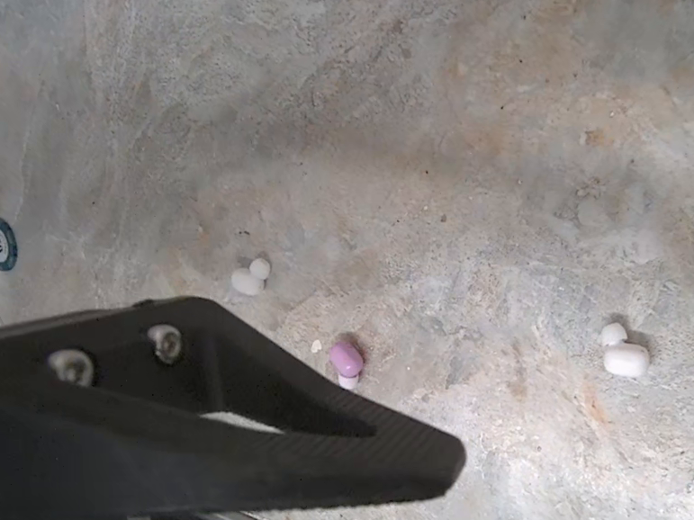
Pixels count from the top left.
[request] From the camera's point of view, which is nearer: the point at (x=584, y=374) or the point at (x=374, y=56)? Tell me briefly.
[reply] The point at (x=584, y=374) is nearer.
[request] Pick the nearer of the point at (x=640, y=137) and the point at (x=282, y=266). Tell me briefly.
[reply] Closer: the point at (x=640, y=137)
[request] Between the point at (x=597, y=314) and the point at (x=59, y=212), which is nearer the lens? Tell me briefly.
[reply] It looks like the point at (x=597, y=314) is nearer.
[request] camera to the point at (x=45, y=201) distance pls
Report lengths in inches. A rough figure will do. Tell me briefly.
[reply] Depth: 22 in.
